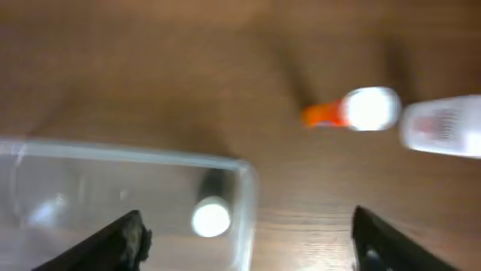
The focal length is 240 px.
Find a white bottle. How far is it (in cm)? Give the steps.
Pixel: (440, 121)
Opposite edges: (440, 99), (440, 153)
Size in pixels = 153 - 99 = 54 px
Physical size: about 6.2 cm
Depth = focal length * physical size / size in pixels = 240 * 6.2 / 54 = 27.6 cm
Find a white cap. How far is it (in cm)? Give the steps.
Pixel: (211, 215)
Opposite edges: (211, 196), (211, 236)
Size in pixels = 236 - 196 = 40 px
Physical size: about 3.4 cm
Depth = focal length * physical size / size in pixels = 240 * 3.4 / 40 = 20.4 cm
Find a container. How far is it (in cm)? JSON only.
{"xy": [74, 184], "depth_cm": 32.1}
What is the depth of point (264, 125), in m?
0.327
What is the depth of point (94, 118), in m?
0.319
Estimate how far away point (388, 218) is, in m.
0.339
